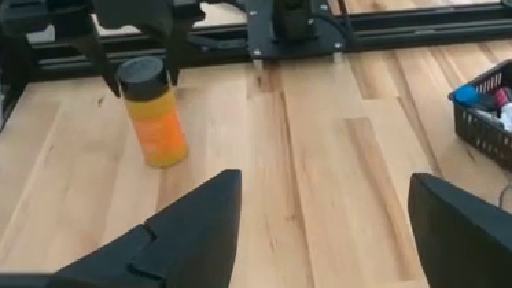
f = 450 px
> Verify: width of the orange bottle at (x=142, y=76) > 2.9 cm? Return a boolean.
True
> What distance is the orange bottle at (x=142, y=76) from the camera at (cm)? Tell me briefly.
Close to 40.5 cm.
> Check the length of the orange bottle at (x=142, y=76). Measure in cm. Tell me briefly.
Estimated 11.4 cm.
